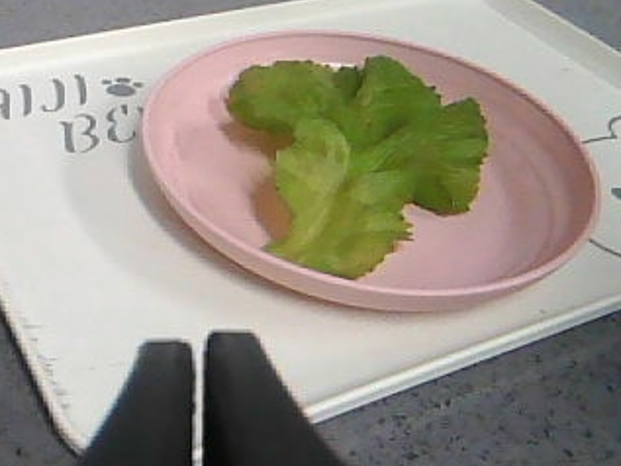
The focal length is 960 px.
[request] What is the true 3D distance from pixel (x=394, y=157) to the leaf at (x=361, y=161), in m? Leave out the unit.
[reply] 0.015
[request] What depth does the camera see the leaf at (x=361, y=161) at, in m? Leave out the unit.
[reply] 0.438
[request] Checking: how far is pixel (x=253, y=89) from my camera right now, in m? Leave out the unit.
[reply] 0.470
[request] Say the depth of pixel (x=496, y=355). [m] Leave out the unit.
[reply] 0.383
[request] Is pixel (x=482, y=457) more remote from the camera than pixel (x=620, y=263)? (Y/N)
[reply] N
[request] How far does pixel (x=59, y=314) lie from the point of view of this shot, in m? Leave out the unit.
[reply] 0.359
